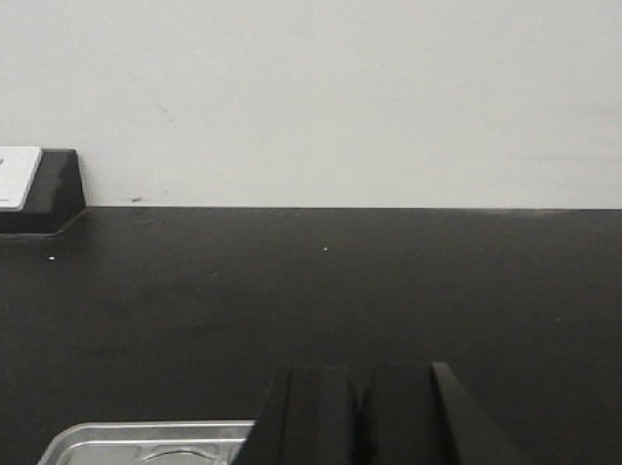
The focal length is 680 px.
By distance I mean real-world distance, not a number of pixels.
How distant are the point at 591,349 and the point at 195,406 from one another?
0.951 ft

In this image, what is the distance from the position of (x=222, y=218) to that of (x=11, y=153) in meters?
0.24

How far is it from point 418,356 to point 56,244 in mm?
408

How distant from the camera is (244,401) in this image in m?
0.45

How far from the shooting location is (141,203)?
0.82m

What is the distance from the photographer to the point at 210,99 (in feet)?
2.52

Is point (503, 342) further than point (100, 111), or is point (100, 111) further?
point (100, 111)

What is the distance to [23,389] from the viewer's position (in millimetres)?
465

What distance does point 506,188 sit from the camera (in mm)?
790

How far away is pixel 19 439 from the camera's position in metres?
0.42

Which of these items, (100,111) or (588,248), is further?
(100,111)

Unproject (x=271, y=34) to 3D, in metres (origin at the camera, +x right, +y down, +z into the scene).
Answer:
(-0.042, -0.215, 0.741)

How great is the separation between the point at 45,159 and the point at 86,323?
0.30 metres

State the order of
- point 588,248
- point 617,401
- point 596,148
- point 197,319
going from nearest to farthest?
point 617,401
point 197,319
point 588,248
point 596,148

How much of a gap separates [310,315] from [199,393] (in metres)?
0.13

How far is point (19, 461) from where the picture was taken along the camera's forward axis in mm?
397

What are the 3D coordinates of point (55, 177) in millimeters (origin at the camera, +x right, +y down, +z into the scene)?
(-276, -60, 762)

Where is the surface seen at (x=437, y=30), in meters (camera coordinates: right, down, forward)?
(0.138, -0.220, 0.731)

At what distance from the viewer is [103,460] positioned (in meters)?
0.39

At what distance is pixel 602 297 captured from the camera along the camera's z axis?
1.890 feet

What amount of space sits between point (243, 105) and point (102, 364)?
0.37 meters

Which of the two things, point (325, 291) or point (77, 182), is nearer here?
point (325, 291)

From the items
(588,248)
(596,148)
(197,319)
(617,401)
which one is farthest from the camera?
(596,148)
